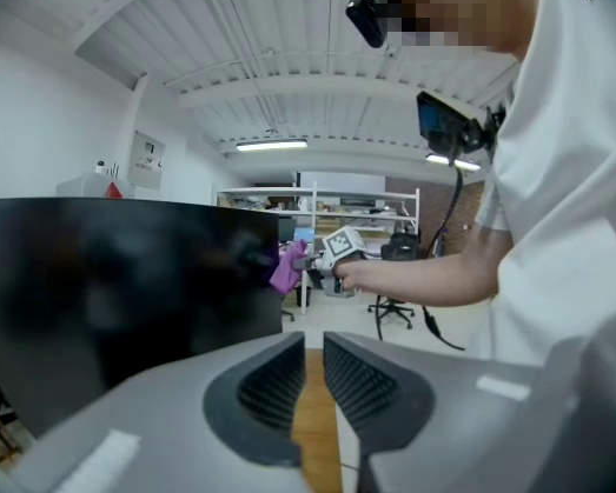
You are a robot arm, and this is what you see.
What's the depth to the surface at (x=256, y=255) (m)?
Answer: ~0.388 m.
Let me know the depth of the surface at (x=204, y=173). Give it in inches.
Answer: ~103.3 in.
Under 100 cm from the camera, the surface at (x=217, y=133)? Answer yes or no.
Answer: No.
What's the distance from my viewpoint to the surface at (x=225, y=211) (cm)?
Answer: ~31.9 cm.
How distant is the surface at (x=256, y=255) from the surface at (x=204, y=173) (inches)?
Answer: ~119.6 in.
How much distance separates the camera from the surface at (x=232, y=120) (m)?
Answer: ~2.268 m.
